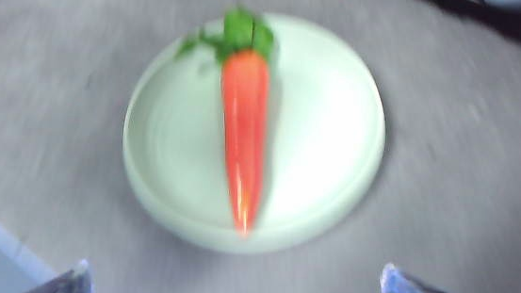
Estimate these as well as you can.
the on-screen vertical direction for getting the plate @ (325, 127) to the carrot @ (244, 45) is up
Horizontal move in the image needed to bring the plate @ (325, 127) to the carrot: left.
